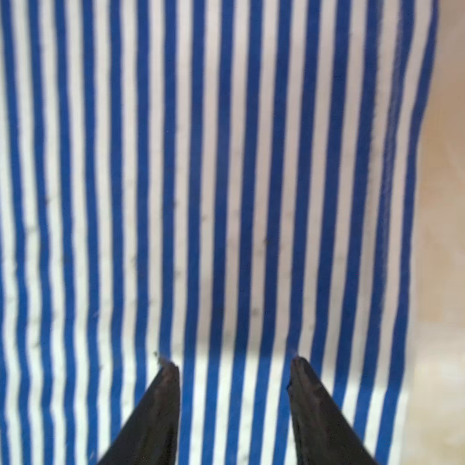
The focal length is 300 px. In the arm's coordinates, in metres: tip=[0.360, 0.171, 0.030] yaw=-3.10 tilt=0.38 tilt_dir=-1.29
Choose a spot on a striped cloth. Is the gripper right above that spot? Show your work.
Striped cloth: at (120, 145)
Going straight down, the gripper lands at: (235, 347)
Offset right in the picture ≈ -0.039 m
Offset up in the picture ≈ 0.070 m
Picture right, in the arm's axes = (cos(yaw), sin(yaw)) = (cos(-3.10), sin(-3.10)) = (-0.999, -0.042)
Picture up, in the arm's axes = (-sin(yaw), cos(yaw)) = (0.042, -0.999)
Move = offset right × picture right + offset up × picture up = -0.039 × (-0.999, -0.042) + 0.070 × (0.042, -0.999) = (0.042, -0.068) m
Target = tip + move = (0.360, 0.171) + (0.042, -0.068) = (0.402, 0.103) m
Distance to move = √(0.042² + (-0.068)²) = 0.080 m
Lined up (within 0.02 m)? 0.080 ≥ 0.02, so no
